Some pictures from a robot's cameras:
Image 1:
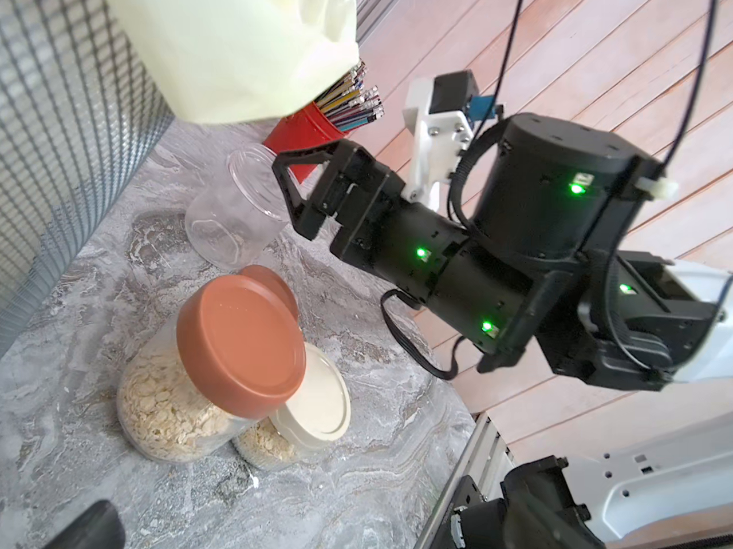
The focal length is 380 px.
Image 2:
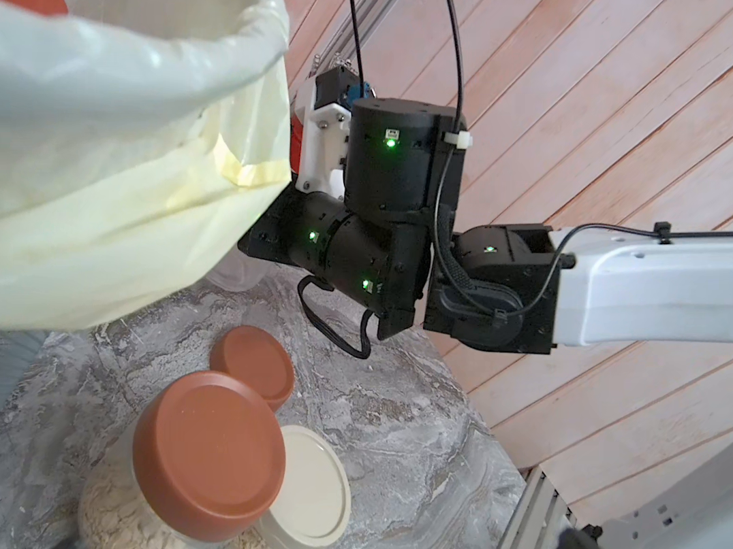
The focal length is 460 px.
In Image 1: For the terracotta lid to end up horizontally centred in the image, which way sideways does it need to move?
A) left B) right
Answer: B
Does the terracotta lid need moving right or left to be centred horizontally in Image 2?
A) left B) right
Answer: B
